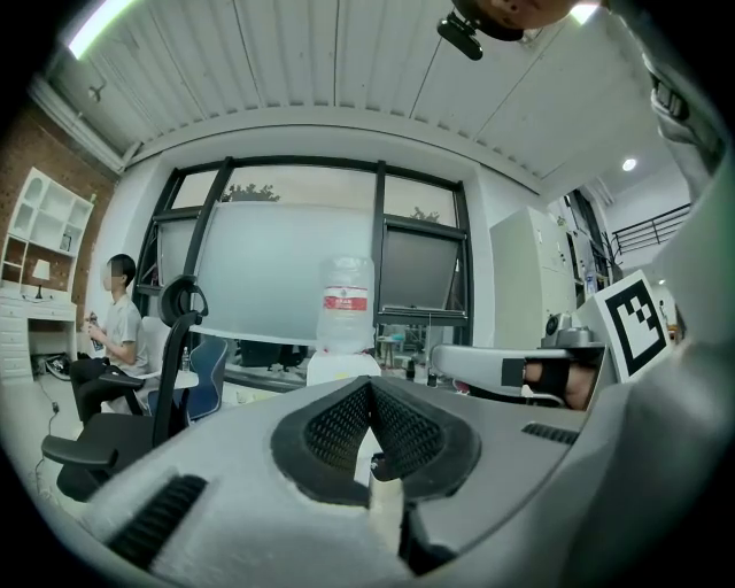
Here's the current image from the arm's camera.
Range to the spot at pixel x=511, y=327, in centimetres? 99 centimetres.
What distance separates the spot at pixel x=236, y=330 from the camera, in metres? 1.24 metres.
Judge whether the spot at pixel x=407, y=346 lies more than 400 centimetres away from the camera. Nope.
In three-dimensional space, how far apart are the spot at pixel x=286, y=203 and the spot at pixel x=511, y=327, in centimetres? 210 centimetres.
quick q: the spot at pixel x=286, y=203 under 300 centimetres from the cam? Yep.
